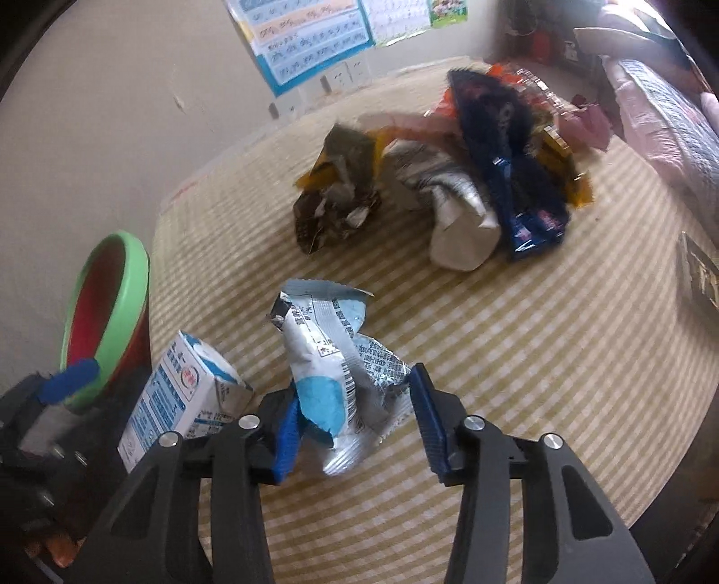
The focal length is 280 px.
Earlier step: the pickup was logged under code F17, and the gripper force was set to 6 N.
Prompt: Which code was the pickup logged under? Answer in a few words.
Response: Code F17

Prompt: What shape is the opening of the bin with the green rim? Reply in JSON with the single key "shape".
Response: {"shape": "round"}

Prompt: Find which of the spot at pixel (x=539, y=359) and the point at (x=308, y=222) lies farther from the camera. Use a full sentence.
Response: Between the point at (x=308, y=222) and the spot at pixel (x=539, y=359), the one that lies farther from the camera is the point at (x=308, y=222).

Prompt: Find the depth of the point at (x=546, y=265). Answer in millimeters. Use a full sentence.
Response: The photo places the point at (x=546, y=265) at a depth of 140 millimeters.

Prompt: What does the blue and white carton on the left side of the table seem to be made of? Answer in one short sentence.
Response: It seems to be made of cardboard.

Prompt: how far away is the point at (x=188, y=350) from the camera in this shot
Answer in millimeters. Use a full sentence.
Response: Measured from the camera, the point at (x=188, y=350) is 132 millimeters away.

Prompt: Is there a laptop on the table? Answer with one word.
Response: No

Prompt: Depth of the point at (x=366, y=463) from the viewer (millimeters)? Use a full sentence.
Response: The camera's distance to the point at (x=366, y=463) comes out to 123 millimeters.

